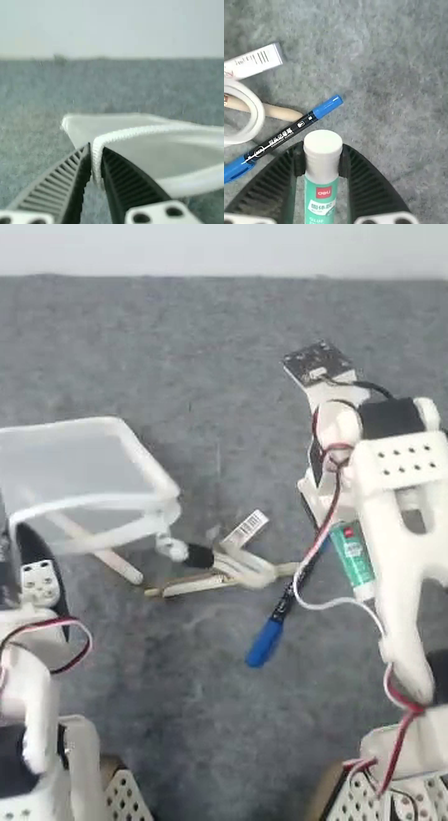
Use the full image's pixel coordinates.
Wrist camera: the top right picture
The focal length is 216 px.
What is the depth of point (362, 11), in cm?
17.3
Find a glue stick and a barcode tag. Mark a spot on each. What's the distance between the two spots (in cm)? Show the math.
Glue stick: pixel (320, 192), depth: about 12.7 cm
Barcode tag: pixel (245, 62), depth: about 17.5 cm
Difference in the image plane: about 10.9 cm
Depth difference = 17.5 - 12.7 = 4.8 cm
Distance = sqrt(difference in the image plane^2 + depth difference^2) = sqrt(10.9^2 + 4.8^2) = 11.9 cm
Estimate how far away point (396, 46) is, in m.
0.18
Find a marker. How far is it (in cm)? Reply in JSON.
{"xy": [277, 139], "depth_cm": 19.7}
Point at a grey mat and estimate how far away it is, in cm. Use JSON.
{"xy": [409, 72], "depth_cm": 18.8}
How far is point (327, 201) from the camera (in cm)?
13.1
